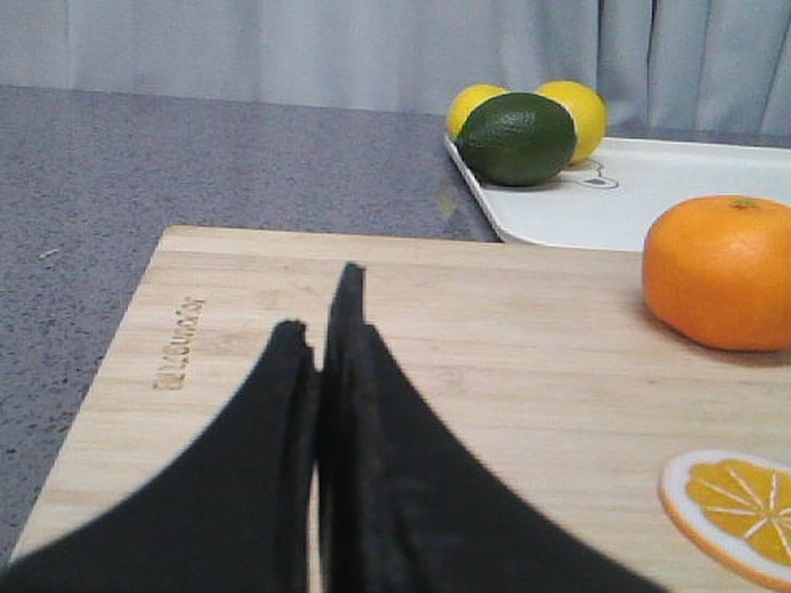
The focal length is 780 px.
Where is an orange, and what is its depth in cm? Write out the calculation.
Location: (739, 274)
Edges: (739, 195), (739, 350)
Apparent size = 350 - 195 = 155 px
True size ≈ 6.6 cm
Depth = focal length × true size / apparent size = 780 × 6.6 / 155 = 33.2 cm
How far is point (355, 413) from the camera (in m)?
0.092
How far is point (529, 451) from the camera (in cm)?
25.2
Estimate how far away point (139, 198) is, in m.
0.498
